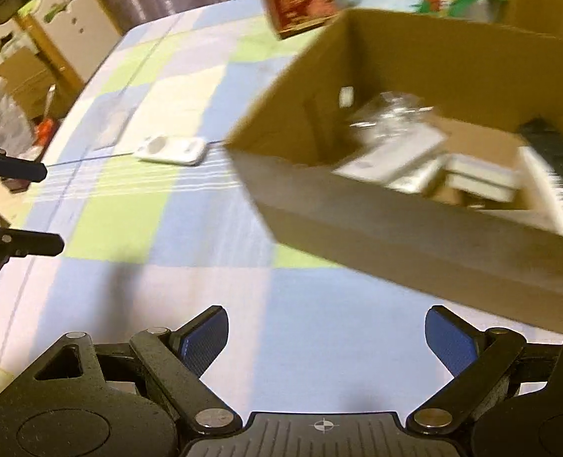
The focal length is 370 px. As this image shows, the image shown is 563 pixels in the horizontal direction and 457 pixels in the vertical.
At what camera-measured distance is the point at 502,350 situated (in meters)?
0.073

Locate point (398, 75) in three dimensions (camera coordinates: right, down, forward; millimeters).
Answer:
(118, -158, 347)

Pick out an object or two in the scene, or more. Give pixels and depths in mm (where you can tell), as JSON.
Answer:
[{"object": "crumpled clear wrapper", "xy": [388, 113]}, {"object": "open cardboard box", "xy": [449, 245], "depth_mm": 203}]

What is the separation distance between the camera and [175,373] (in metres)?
0.074

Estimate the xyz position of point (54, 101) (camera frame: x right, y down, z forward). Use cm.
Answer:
(-85.3, -45.4, 113.4)

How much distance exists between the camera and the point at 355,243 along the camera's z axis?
0.846 ft

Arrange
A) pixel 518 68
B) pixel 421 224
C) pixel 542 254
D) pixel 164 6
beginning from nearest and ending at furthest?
1. pixel 542 254
2. pixel 421 224
3. pixel 518 68
4. pixel 164 6

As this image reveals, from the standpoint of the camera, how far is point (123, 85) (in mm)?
600

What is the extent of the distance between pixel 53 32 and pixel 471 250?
135.9 cm

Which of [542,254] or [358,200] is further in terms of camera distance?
[358,200]

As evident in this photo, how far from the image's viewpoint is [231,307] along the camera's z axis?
31.1 cm

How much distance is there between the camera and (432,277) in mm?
244

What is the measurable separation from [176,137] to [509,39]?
39.4 centimetres

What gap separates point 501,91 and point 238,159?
0.859ft

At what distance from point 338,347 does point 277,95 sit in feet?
0.634

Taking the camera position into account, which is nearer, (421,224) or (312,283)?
(421,224)

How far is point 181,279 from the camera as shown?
34.2 cm

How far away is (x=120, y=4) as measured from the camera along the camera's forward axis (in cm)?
146.5
